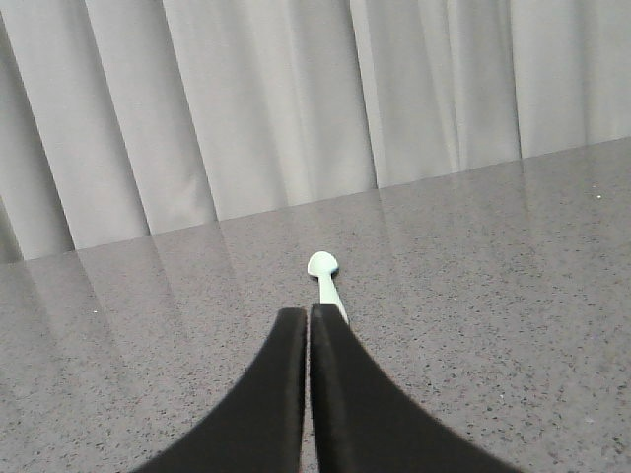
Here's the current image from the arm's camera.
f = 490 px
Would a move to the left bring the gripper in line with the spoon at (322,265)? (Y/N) N
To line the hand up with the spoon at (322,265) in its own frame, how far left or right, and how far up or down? right: 27 mm; down: 165 mm
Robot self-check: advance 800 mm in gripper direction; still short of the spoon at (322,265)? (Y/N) N
